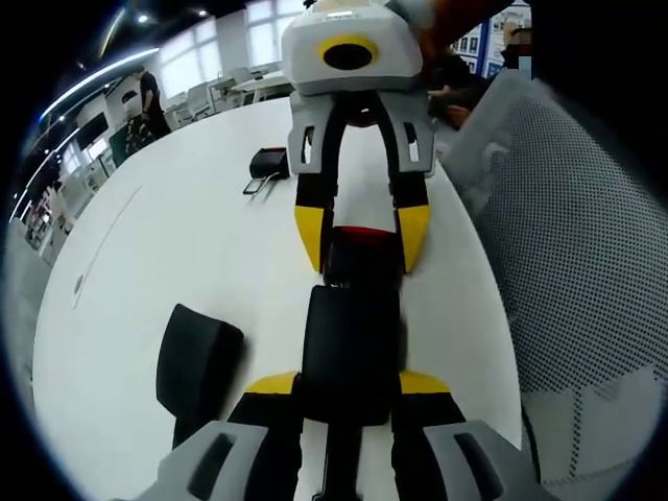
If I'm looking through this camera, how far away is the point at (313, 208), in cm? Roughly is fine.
14 cm
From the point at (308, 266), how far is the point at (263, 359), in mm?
77 mm
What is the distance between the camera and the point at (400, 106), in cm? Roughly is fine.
11 cm
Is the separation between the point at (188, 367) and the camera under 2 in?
No
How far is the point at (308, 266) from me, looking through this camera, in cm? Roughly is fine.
17 cm
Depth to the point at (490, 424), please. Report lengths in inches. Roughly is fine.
4 in
